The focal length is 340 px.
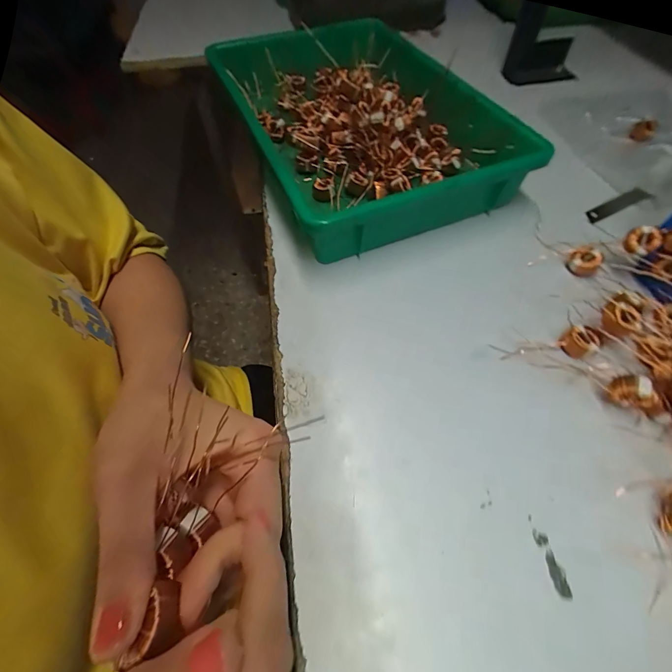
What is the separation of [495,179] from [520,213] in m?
0.077

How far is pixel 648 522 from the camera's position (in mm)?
207

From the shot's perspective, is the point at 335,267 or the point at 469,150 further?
the point at 469,150

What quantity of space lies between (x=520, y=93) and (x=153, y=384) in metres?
0.613

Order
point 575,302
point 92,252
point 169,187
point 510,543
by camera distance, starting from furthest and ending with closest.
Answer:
point 169,187, point 575,302, point 92,252, point 510,543

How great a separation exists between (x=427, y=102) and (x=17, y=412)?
46.7 cm

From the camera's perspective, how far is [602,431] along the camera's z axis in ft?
0.770

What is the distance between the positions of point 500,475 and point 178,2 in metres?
1.113

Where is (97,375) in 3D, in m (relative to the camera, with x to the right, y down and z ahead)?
(-0.140, 0.023, 0.201)

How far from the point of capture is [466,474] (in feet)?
0.739

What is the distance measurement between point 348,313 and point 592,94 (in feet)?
1.551

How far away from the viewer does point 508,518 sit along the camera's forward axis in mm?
210

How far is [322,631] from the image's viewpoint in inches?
7.21

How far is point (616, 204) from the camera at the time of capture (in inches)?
14.22

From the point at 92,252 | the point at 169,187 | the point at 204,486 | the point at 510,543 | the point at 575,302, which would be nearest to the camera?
the point at 204,486

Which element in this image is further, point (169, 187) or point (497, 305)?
point (169, 187)

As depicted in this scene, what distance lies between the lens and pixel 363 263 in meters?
0.326

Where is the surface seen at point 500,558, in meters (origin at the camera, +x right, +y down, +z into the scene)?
(0.096, 0.130, 0.200)

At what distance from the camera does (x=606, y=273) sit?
295 mm

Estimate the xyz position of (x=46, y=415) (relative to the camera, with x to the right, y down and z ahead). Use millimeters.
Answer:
(-148, 41, 175)

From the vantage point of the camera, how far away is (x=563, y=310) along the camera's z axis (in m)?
0.279

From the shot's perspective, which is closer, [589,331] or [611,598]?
[611,598]

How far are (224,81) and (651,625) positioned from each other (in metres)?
0.573
